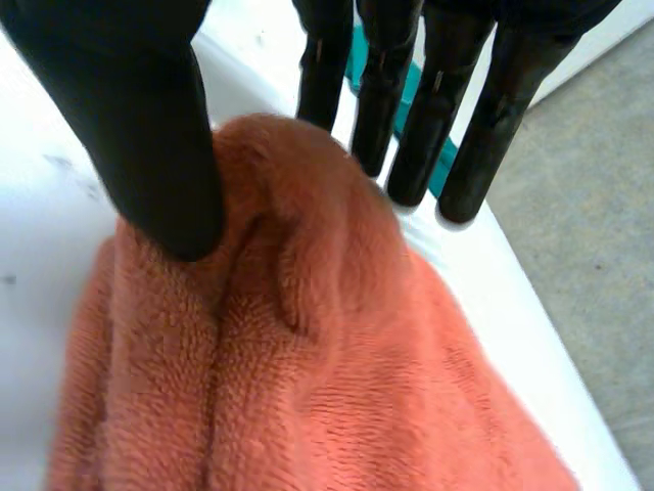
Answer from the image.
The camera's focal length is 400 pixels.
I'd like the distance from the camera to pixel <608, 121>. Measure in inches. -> I'd say 27.4 inches.
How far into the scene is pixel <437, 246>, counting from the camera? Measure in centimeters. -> 42.8 centimeters, roughly.
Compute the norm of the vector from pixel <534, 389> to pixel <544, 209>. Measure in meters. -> 0.418 meters or so.
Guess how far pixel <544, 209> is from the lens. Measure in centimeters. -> Roughly 72.1 centimeters from the viewpoint.
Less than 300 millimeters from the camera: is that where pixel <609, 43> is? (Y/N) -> N
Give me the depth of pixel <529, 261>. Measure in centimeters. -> 70.4 centimeters from the camera.
